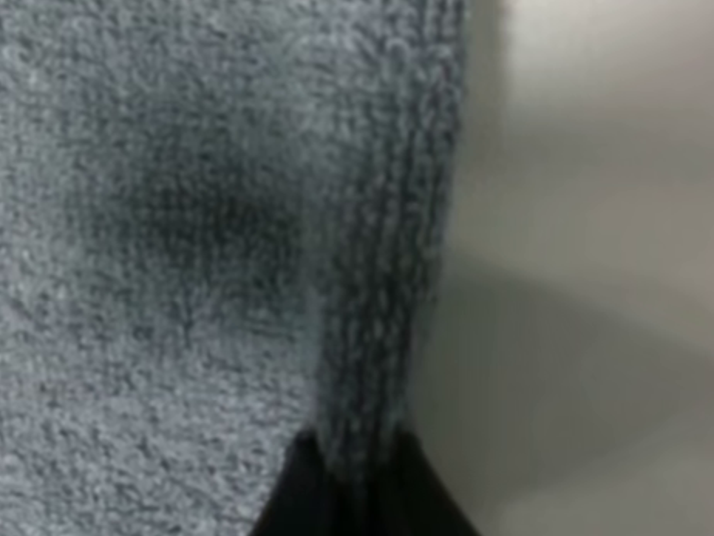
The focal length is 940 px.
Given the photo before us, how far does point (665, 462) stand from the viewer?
0.113 m

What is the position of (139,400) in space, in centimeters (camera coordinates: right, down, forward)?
(-3.1, 1.9, 13.1)

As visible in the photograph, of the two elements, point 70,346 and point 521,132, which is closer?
point 521,132

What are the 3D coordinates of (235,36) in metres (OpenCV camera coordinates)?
(-0.015, -0.028, 0.115)

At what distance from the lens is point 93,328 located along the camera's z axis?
0.427 ft

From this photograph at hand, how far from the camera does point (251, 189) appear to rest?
0.119 meters

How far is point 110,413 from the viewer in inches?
5.23

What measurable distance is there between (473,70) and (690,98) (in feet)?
0.075

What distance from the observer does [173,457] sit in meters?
0.132

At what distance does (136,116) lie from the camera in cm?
12.0

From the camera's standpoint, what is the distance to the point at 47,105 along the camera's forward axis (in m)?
0.123

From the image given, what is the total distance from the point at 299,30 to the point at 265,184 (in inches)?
0.77

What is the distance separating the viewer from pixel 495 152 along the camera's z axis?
0.358 feet

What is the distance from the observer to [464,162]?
11.1cm

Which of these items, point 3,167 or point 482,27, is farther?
point 3,167

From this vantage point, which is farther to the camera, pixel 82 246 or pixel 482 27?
pixel 82 246

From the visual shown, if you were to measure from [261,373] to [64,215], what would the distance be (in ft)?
0.113

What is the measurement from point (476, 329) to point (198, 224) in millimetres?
38

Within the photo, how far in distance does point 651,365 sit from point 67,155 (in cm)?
7.8

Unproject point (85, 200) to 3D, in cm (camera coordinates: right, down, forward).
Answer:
(-3.6, -0.9, 12.5)
